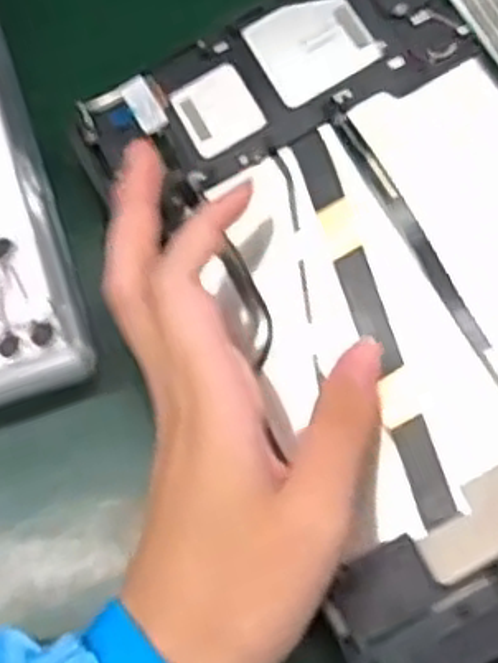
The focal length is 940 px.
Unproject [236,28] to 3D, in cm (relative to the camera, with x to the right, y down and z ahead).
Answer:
(-0.5, -12.0, 35.8)

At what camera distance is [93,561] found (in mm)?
343

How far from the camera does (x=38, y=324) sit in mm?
328

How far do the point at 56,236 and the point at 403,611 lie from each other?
0.174 metres

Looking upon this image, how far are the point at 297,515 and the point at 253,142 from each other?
0.141 metres

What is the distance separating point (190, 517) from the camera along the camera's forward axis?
11.22 inches

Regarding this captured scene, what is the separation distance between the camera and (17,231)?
33.8 centimetres

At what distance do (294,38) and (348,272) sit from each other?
9.7 centimetres

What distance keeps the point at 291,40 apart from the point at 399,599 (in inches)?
7.97

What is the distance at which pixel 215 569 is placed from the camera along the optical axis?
28.1 centimetres

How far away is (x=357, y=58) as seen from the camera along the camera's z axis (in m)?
0.345

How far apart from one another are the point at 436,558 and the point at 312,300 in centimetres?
9.2

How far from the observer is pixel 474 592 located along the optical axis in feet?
0.998

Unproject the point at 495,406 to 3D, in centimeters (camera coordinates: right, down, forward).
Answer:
(8.1, 2.4, 31.5)

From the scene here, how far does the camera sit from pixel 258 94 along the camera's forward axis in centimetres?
35.2

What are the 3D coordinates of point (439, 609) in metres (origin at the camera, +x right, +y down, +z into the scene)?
(0.058, 0.084, 0.305)

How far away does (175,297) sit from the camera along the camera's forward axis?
29.0 centimetres
